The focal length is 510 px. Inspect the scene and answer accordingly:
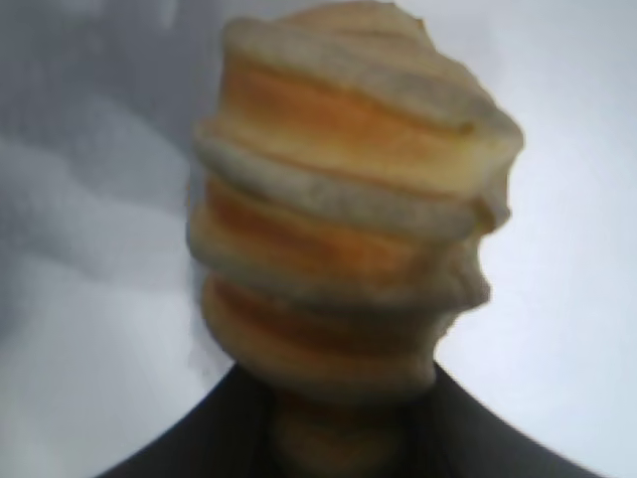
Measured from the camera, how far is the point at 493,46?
8.21 inches

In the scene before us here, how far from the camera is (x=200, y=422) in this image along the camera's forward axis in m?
0.079

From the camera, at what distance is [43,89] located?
21.7cm

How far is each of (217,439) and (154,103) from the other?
0.574 ft

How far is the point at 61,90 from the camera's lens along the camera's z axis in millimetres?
216

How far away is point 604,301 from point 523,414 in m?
0.068

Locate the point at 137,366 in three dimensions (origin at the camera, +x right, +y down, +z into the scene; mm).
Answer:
(-88, 62, 254)

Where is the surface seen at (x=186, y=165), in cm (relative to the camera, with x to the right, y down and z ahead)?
(-5.7, -3.2, 22.5)

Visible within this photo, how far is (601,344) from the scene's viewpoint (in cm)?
24.7

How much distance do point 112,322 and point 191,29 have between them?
13.8 cm

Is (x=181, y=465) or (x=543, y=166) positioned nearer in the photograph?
(x=181, y=465)

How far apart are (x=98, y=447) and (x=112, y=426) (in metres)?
0.015

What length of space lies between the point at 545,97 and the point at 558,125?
0.013 m

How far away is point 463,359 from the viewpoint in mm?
251

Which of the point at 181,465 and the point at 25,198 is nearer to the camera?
the point at 181,465

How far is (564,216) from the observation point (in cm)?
22.9

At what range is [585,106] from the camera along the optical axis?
21.5 cm

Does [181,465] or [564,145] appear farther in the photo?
[564,145]

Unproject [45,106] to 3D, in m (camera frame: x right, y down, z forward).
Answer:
(-0.115, -0.056, 0.219)

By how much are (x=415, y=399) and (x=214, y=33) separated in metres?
0.175

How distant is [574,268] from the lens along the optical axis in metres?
0.237
